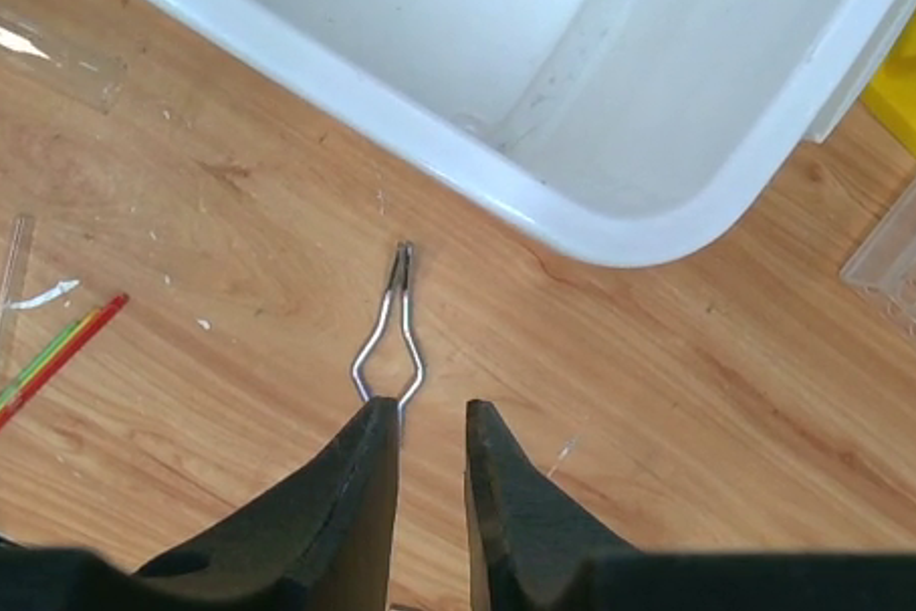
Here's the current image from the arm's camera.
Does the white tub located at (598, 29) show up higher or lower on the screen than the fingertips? higher
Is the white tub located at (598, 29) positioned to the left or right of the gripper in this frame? right
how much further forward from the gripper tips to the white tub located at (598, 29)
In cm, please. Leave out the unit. 26.6
